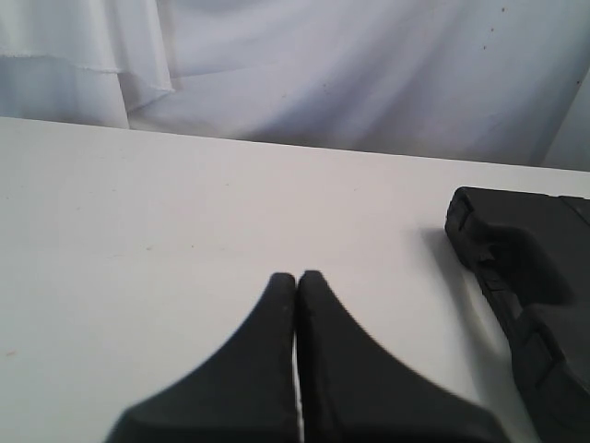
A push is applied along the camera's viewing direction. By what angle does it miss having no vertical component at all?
Approximately 33°.

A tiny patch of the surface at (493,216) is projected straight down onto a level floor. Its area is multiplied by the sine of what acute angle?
Approximately 90°.

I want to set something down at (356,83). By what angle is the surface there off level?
Approximately 84°.

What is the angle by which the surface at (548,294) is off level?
Approximately 78°.

